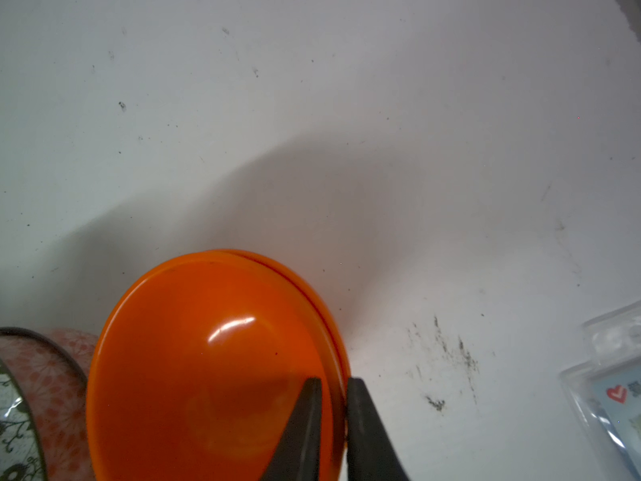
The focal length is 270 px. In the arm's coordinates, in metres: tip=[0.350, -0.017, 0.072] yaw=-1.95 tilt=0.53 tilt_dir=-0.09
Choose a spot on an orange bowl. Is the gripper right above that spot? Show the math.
Orange bowl: pixel (219, 333)
Spot straight below the gripper: (328, 393)
Gap right in the image ≈ -0.059 m
Gap up in the image ≈ 0.009 m
Image right, in the arm's axes = (cos(yaw), sin(yaw)) = (cos(-1.95), sin(-1.95)) = (-0.370, -0.929)
Image up, in the arm's axes = (-sin(yaw), cos(yaw)) = (0.929, -0.370)
Move = gap right × image right + gap up × image up = -0.059 × (-0.370, -0.929) + 0.009 × (0.929, -0.370) = (0.030, 0.051) m
Target = tip + move = (0.350, -0.017) + (0.030, 0.051) = (0.380, 0.034) m
Distance to move = √(0.030² + 0.051²) = 0.059 m
Lined up (within 0.02 m)? 0.059 ≥ 0.02, so no
